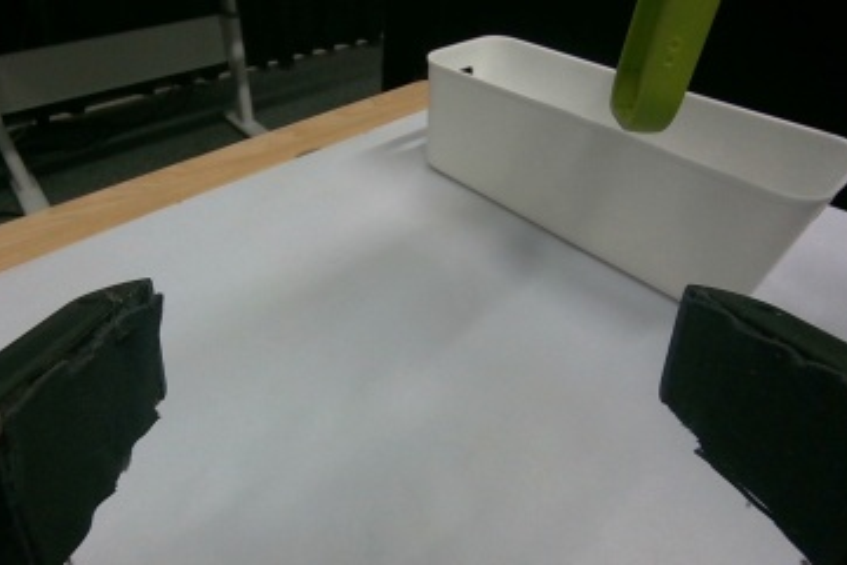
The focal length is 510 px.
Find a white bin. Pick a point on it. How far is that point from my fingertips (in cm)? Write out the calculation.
Where the fingertips would meet: pixel (408, 317), depth ≈ 11.4 cm
White bin: pixel (629, 177), depth ≈ 31.4 cm
Forward = object depth − fingertip depth = 31.4 − 11.4 = 20.0 cm
Right of the fingertips ≈ 15.4 cm
Down from the fingertips ≈ -7.3 cm
Total distance = √(forward² + right² + down²) = √(20.0² + 15.4² + (-7.3)²) = 26.3 cm
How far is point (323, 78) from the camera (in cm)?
235.1
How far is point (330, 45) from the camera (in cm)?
260.6
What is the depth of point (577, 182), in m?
0.344
